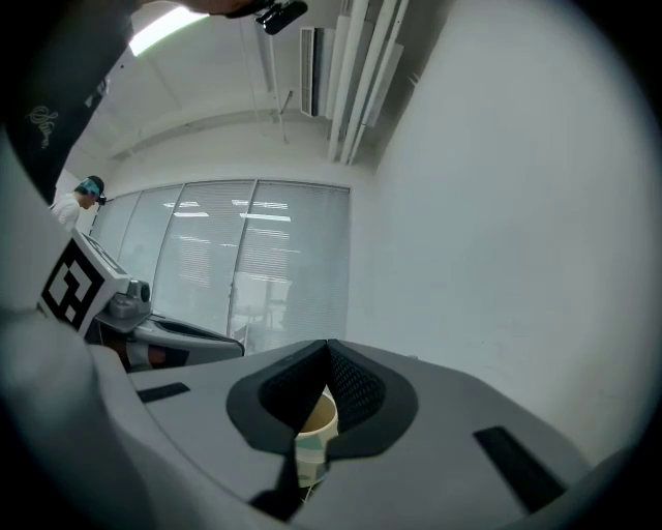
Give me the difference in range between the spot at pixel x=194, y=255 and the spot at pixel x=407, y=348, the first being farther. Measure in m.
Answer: 0.57 metres
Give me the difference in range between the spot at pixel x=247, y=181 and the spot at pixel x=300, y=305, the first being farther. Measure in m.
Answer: 0.22 metres
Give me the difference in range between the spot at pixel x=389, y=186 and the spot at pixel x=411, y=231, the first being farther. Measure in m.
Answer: 0.38 metres
